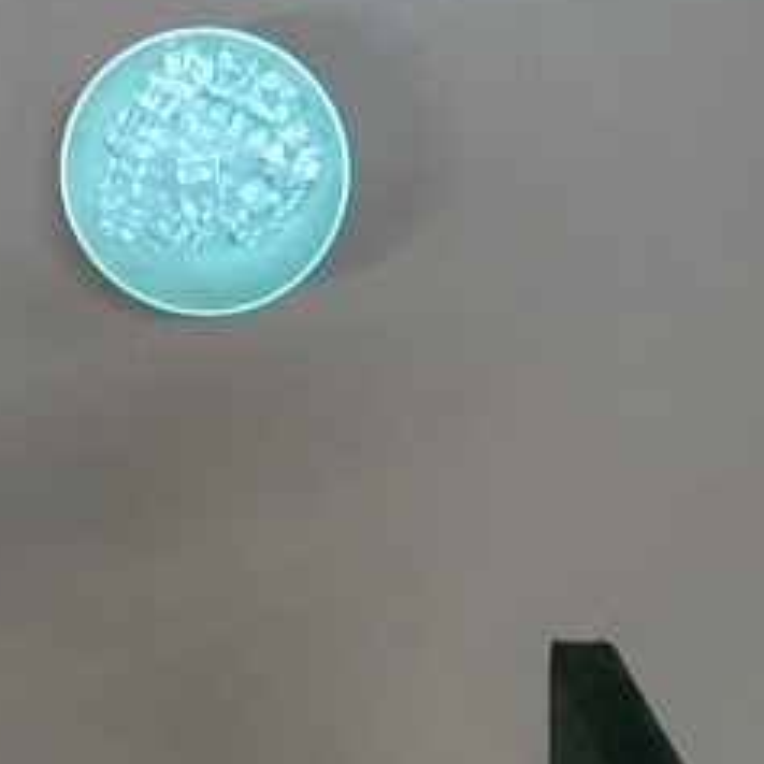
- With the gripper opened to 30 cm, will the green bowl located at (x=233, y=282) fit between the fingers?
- yes
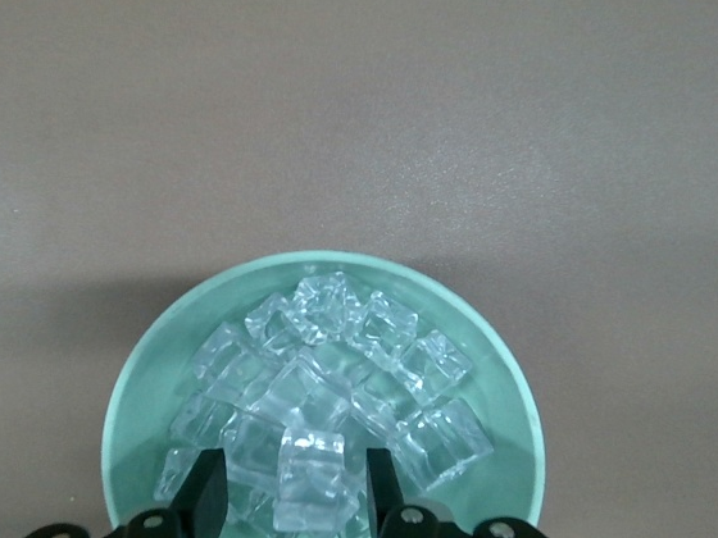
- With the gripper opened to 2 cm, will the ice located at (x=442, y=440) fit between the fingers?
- no
